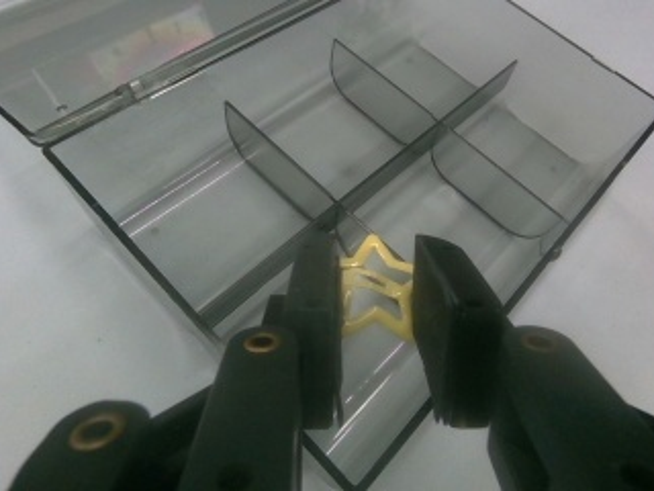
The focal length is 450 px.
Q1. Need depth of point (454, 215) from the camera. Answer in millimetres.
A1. 183

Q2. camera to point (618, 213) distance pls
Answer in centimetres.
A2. 19.7

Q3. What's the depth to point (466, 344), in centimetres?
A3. 6.3

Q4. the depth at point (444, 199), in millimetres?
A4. 186

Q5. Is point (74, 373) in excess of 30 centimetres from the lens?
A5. no

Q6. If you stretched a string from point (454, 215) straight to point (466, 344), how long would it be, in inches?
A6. 5.0

